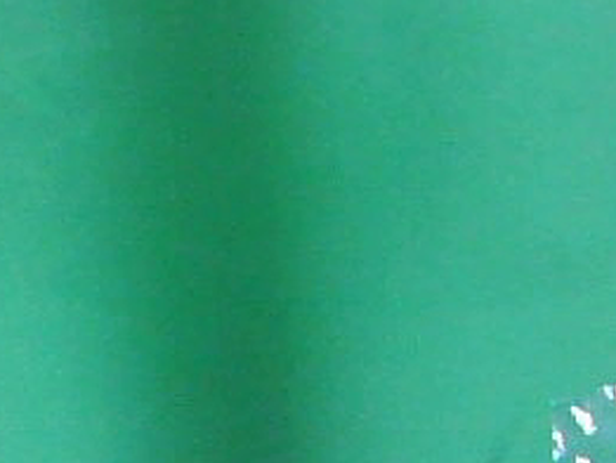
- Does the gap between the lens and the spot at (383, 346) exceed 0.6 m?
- no
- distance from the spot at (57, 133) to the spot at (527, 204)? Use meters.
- roughly 0.149 m
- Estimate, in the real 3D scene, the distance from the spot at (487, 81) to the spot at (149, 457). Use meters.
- roughly 0.158 m
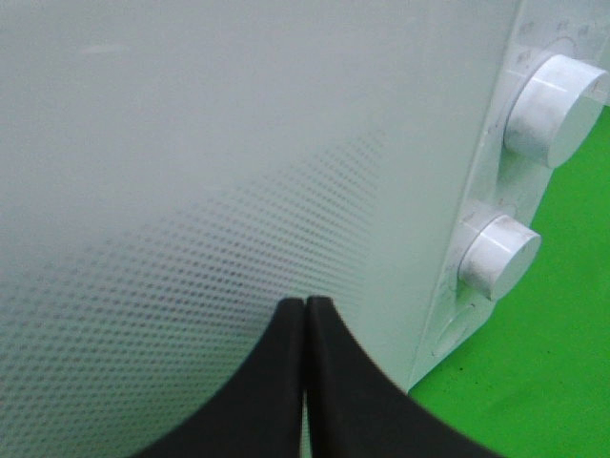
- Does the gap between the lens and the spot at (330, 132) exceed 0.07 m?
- yes
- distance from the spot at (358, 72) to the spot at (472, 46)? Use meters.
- roughly 0.063 m
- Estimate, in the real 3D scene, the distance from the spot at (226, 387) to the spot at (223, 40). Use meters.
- roughly 0.070 m
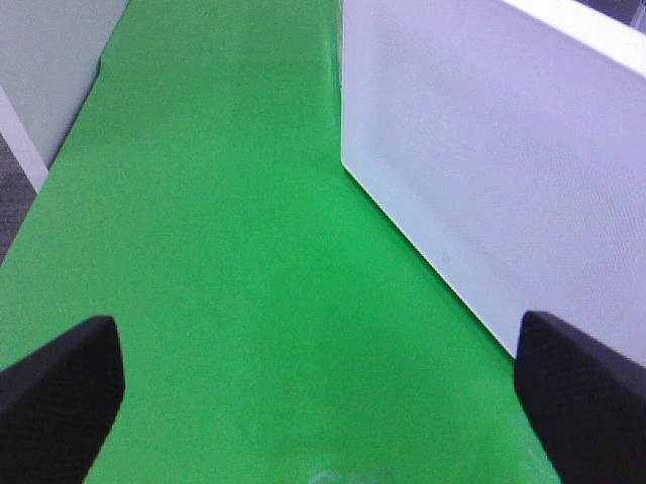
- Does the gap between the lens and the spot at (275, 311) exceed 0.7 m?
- no
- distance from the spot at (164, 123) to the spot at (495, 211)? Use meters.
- roughly 0.460 m
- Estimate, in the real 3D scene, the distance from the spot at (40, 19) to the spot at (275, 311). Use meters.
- roughly 0.504 m
